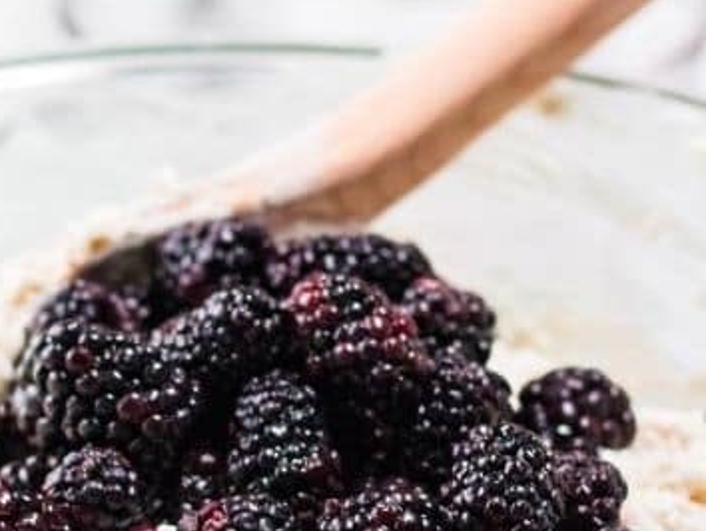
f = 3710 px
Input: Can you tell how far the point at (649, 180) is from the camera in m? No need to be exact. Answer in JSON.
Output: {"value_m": 0.60}
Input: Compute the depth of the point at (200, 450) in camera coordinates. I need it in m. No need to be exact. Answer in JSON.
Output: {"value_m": 0.54}
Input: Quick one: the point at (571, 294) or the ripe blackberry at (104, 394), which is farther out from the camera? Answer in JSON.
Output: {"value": "point at (571, 294)"}
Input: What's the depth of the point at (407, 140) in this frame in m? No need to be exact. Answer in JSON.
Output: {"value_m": 0.58}
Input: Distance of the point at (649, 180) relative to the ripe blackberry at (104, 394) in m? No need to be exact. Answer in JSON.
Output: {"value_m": 0.12}
